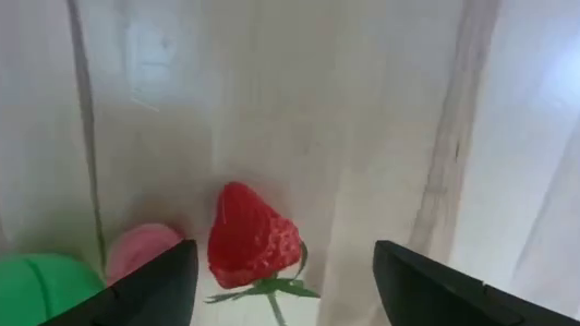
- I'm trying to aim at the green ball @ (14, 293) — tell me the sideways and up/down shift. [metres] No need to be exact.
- Left 0.08 m / down 0.00 m
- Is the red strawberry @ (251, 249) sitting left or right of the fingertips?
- Left
